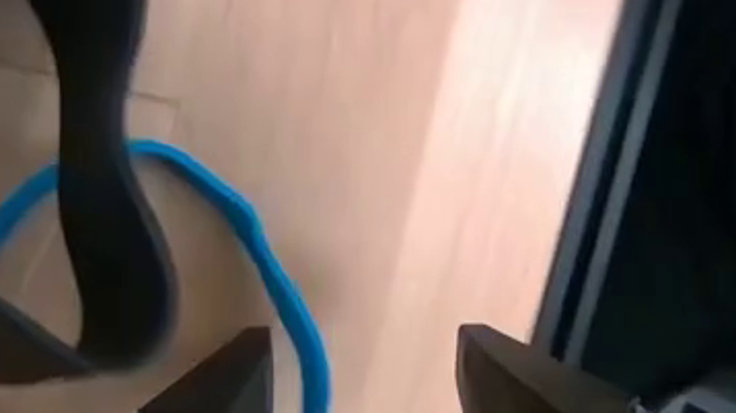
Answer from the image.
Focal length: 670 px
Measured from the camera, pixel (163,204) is 4 in away.
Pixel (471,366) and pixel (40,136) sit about 3 in from each other.
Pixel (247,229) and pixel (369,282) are 1 in apart.
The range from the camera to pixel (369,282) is 5 in.
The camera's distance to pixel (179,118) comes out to 4 in.
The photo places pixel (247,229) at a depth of 4 in.
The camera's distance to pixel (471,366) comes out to 4 in.
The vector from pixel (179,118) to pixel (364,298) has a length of 2 in.
